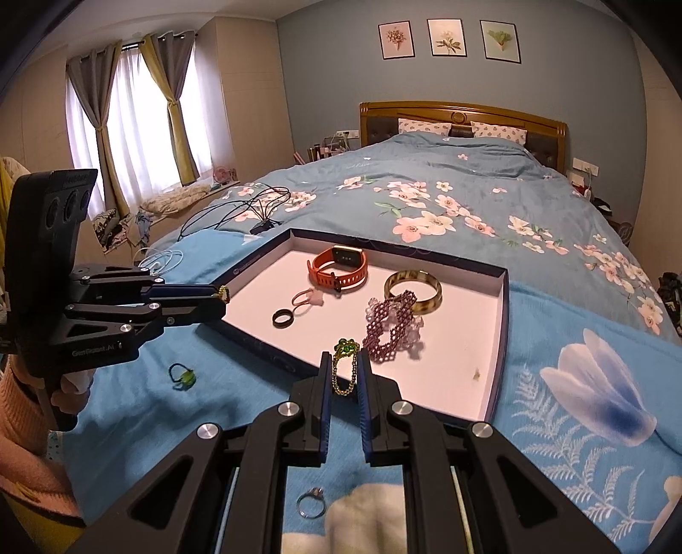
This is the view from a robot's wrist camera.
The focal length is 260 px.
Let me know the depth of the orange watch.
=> The range from the camera to the orange watch is 32 centimetres.
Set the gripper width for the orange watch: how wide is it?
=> The real-world width of the orange watch is close to 7 centimetres.
